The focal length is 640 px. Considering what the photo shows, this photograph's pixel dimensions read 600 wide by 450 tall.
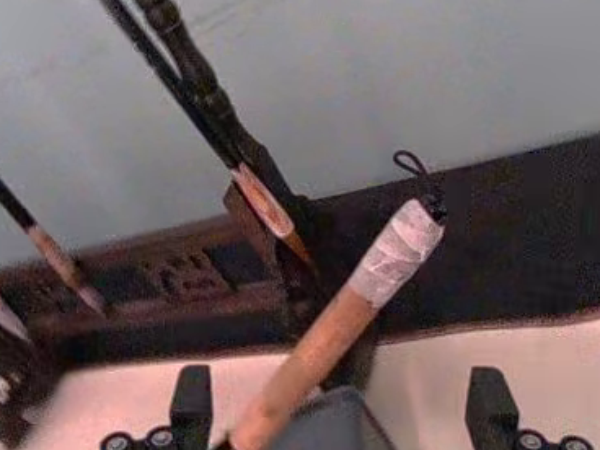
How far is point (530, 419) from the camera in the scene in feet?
0.89

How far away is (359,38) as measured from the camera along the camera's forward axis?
0.40 metres

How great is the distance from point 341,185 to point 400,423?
0.22m

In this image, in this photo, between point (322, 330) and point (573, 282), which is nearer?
point (322, 330)

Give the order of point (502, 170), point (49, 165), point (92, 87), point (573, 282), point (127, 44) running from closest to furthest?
point (573, 282)
point (502, 170)
point (127, 44)
point (92, 87)
point (49, 165)

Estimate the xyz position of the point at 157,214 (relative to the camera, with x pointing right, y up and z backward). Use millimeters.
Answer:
(-127, 10, -576)

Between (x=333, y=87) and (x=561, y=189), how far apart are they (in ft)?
0.53

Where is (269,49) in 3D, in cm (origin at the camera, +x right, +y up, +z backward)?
(-2.0, 11.8, -42.7)

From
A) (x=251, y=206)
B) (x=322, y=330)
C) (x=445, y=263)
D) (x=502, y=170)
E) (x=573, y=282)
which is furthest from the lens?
(x=502, y=170)

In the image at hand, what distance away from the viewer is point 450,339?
0.32 metres

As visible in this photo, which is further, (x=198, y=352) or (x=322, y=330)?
(x=198, y=352)

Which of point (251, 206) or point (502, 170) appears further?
point (502, 170)

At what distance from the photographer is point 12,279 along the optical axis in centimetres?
39.6

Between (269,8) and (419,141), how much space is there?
135 millimetres

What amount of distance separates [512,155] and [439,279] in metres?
0.11

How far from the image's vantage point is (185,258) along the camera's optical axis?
0.33 metres

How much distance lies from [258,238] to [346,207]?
0.18m

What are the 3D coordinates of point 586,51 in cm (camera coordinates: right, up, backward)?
(16.8, 10.2, -36.7)

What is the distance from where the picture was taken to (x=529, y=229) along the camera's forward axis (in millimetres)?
358

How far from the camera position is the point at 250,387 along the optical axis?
37.3 cm

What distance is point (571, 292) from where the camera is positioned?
0.31 metres

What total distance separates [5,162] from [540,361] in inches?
19.41

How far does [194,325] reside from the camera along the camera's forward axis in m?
0.44
